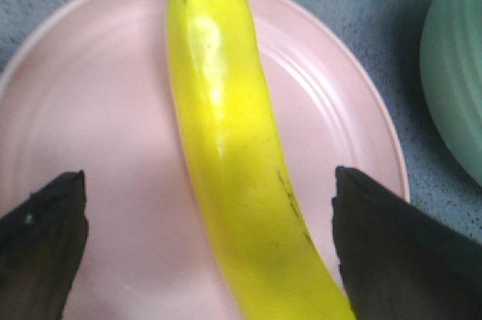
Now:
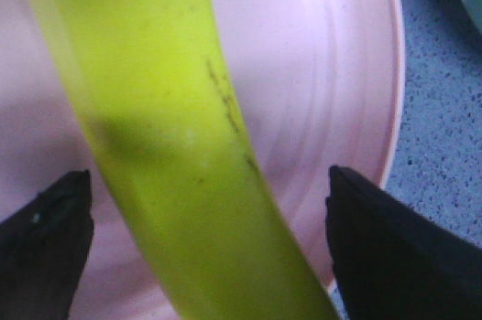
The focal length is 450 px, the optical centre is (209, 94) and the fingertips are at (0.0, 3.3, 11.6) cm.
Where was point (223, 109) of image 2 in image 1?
[287, 200]
